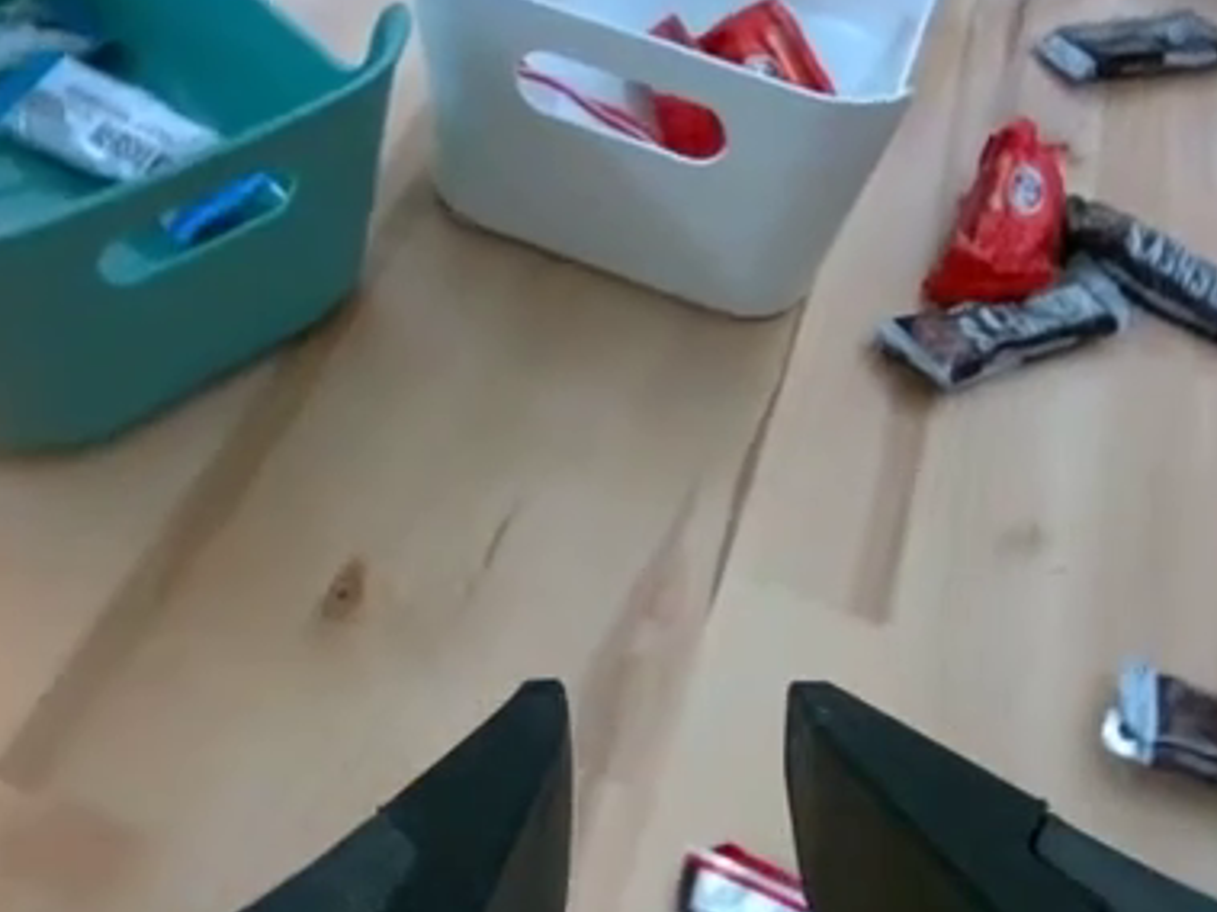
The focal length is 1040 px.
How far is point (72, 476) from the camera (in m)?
0.25
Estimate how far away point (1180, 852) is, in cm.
23.8
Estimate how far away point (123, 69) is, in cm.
33.2
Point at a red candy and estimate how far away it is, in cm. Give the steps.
Pixel: (1003, 258)
Endpoints: (962, 203), (1062, 247)
Size in the image = sqrt((1062 - 962)**2 + (247 - 203)**2) = 109 px
Actual size ~ 3.4 cm
Depth = focal length * actual size / size in the image = 1040 * 3.4 / 109 = 32.4 cm
